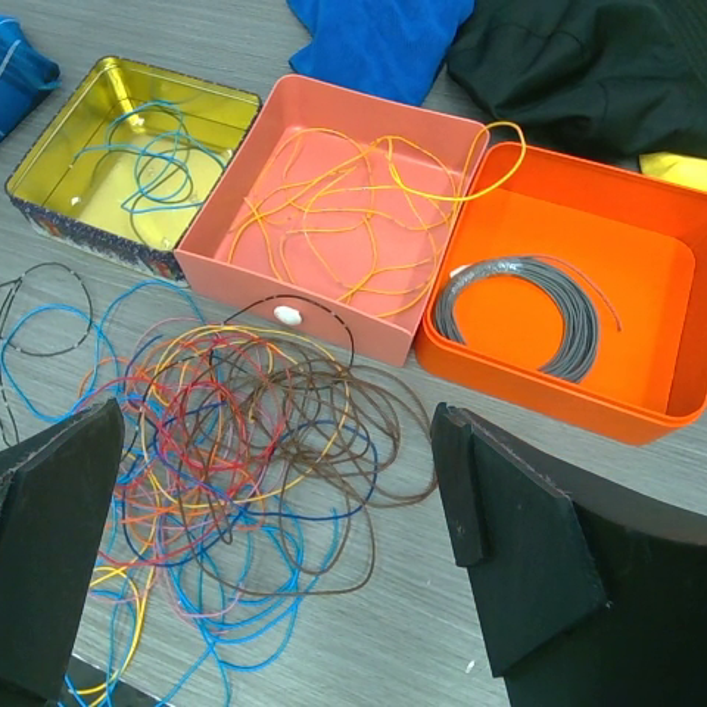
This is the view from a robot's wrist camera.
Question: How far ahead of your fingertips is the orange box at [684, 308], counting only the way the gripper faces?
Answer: 23 cm.

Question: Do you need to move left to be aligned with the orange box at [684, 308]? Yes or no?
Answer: No.

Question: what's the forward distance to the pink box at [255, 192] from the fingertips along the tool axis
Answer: 36 cm.

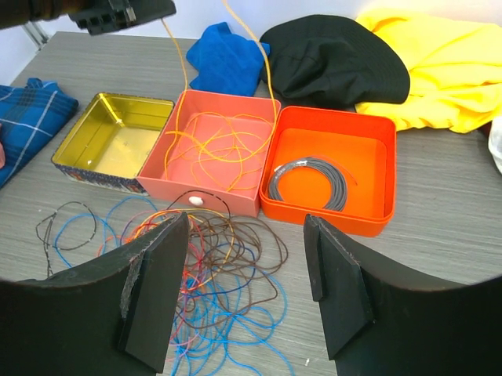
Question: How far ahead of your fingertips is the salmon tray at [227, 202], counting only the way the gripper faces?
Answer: 19 cm.

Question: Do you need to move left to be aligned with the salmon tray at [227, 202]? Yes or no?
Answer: Yes.

